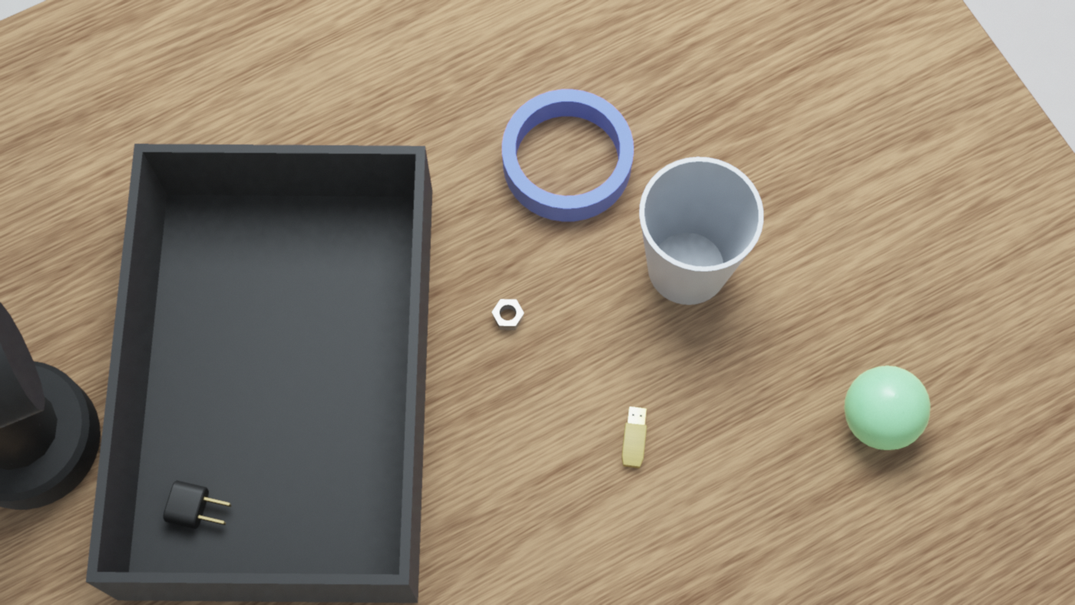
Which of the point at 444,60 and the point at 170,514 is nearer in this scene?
the point at 170,514

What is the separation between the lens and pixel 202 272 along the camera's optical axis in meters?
1.07

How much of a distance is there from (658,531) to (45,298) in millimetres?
465

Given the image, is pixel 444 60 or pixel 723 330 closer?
pixel 723 330

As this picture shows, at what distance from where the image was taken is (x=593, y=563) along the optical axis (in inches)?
39.45

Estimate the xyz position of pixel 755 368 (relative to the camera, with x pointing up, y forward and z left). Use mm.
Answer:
(-46, 1049, -153)

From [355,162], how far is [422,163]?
51 millimetres

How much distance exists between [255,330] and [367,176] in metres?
0.14

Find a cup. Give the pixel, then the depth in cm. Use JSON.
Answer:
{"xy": [698, 226], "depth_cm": 107.0}

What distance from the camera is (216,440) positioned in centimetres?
102.8

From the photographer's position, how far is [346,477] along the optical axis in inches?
40.11

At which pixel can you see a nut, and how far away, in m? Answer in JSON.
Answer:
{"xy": [507, 305], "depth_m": 1.057}

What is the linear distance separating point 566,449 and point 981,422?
0.948 feet

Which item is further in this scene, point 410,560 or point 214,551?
point 214,551

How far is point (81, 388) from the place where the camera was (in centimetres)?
104.4

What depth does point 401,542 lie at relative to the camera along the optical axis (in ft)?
3.06

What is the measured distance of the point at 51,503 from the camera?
1012 mm

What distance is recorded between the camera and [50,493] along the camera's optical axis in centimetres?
99.5

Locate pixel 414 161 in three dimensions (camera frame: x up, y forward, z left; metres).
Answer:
(0.098, 1.034, 0.085)
